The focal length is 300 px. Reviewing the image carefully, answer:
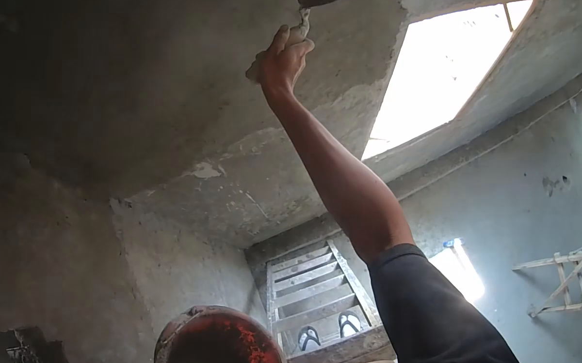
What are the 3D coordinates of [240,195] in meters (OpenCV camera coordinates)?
(-0.229, 0.064, 1.361)

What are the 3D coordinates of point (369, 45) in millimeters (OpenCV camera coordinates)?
(210, -360, 717)

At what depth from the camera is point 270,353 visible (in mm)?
609

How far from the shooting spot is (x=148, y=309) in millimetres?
775

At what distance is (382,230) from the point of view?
33.6cm

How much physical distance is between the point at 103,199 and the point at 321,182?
2.242 feet

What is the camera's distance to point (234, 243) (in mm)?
2225

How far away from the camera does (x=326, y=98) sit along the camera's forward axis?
2.938 feet

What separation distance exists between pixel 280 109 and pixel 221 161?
611 millimetres

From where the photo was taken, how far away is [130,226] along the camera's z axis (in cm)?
87.4

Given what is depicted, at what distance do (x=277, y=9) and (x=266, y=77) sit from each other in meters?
0.180

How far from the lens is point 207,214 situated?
4.583 ft

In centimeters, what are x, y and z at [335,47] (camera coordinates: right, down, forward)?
(11.1, -32.6, 67.3)

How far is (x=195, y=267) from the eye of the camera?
4.324 ft

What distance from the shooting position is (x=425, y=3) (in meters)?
0.633
